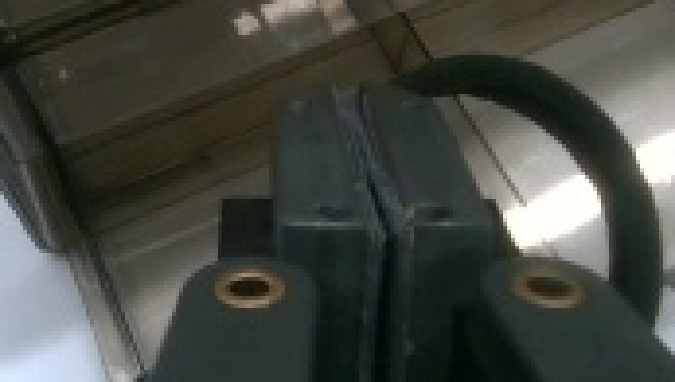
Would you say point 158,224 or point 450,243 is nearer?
point 450,243

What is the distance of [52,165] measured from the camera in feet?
0.453

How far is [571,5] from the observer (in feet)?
0.654

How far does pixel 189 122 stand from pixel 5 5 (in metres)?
0.064

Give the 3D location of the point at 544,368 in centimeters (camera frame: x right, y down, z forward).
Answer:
(1.5, 1.3, 6.5)

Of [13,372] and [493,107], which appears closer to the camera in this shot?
[13,372]

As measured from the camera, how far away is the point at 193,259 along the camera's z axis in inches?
6.64

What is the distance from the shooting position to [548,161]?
185 millimetres

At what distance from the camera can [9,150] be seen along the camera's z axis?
0.127m

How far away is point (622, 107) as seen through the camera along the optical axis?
192mm

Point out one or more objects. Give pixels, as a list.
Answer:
- thin black ring (610, 165)

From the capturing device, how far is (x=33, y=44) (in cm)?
10.9

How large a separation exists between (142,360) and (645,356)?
0.113 m

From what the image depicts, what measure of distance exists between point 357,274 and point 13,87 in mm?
62

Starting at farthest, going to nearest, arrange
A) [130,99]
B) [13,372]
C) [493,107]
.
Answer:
[493,107] → [13,372] → [130,99]

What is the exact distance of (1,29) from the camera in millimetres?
103

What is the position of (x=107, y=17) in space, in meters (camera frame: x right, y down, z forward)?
(-0.031, -0.024, 0.112)
